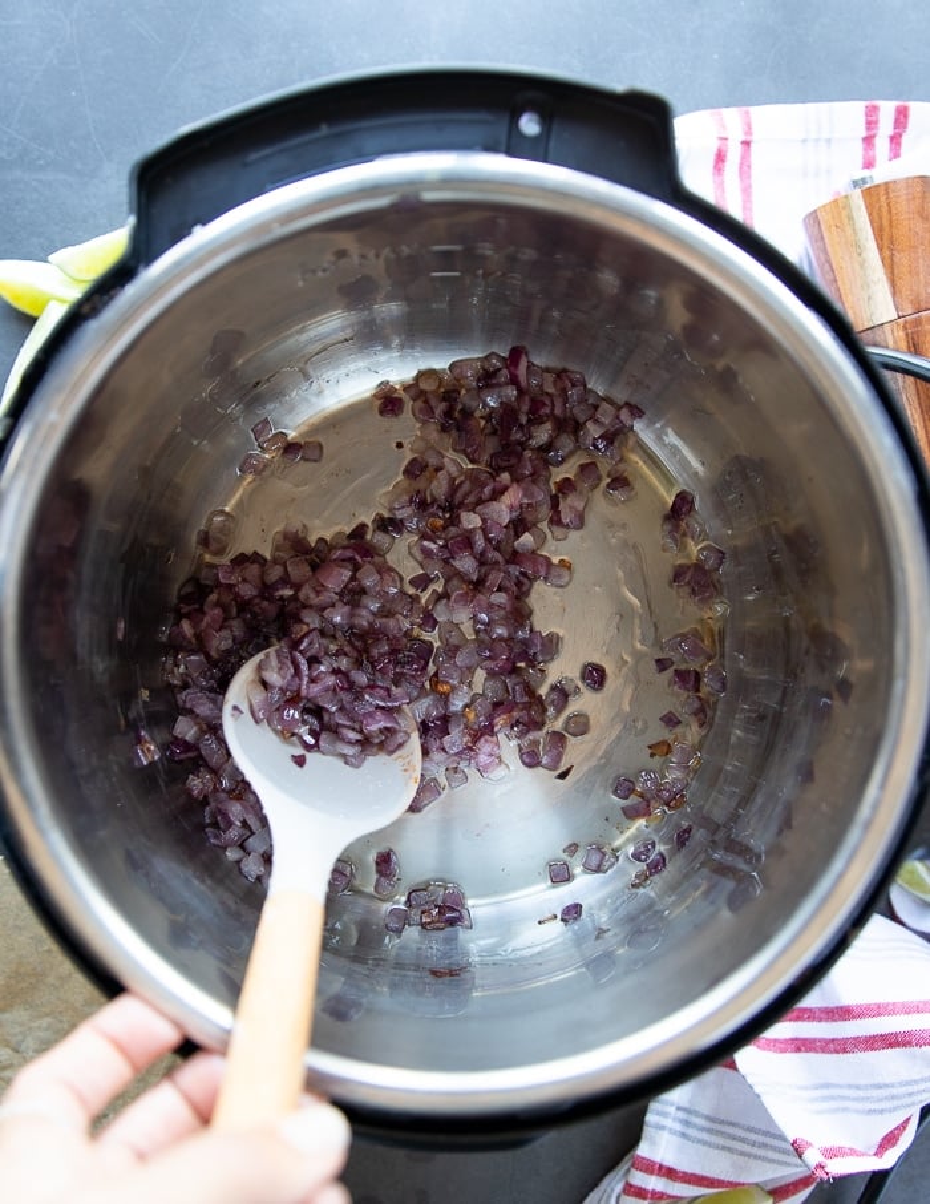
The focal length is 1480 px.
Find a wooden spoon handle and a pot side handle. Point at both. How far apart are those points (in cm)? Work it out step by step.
Wooden spoon handle: at (274, 1013), depth ≈ 37.9 cm
Pot side handle: at (397, 129), depth ≈ 39.8 cm
Offset in the image plane ≈ 23.4 cm
Depth offset = 39.8 − 37.9 = 1.9 cm
Straight-line distance = √(offset in the image plane² + depth offset²) = √(23.4² + 1.9²) = 23.5 cm
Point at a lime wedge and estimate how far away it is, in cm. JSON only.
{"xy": [92, 255], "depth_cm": 53.4}
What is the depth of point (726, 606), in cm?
54.1
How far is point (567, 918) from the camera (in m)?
0.52
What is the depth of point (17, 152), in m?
0.56
